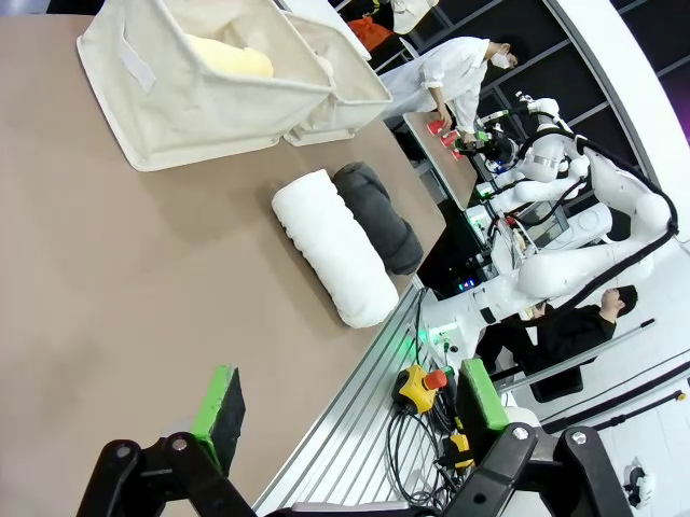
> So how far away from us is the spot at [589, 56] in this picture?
3.353m
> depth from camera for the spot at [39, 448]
0.185m
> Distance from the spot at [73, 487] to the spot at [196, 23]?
0.582m
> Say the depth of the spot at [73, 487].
0.191m
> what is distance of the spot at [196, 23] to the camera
0.469m
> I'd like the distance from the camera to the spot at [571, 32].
3.389m
